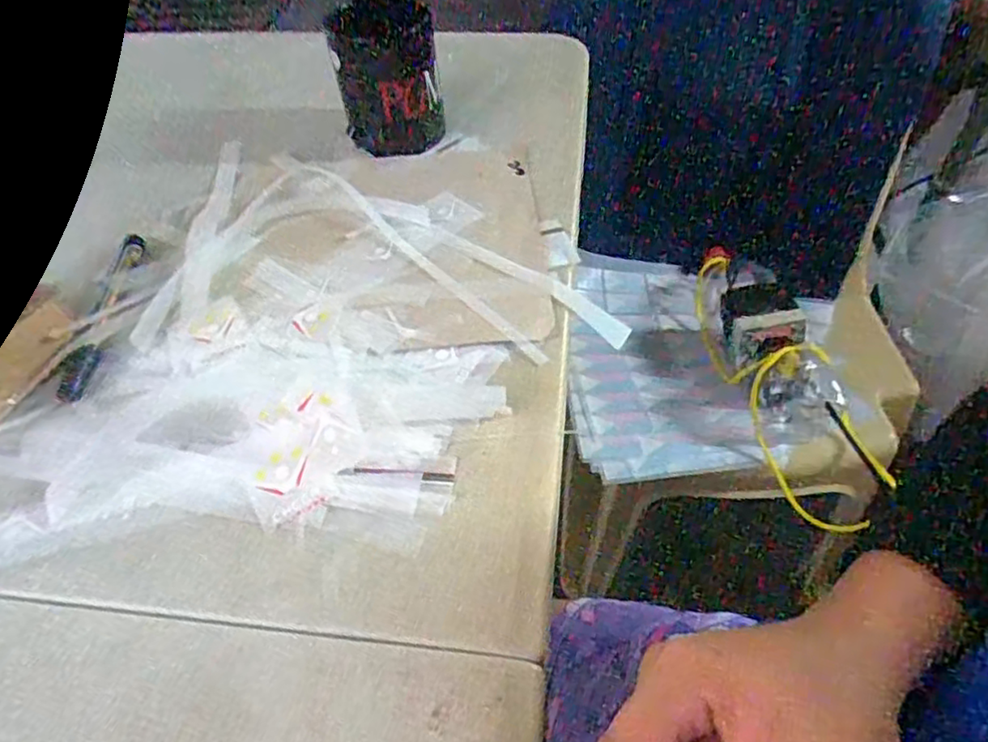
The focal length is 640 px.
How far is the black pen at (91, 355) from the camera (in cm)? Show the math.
Edge pixels: (143, 237), (60, 402)
Real span parallel to the image plane ≈ 12.0 cm
Apparent span = sqrt((143 - 60)^2 + (402 - 237)^2) = 185 px
Depth = focal length * real span / apparent span = 640 * 12.0 / 185 = 41.5 cm
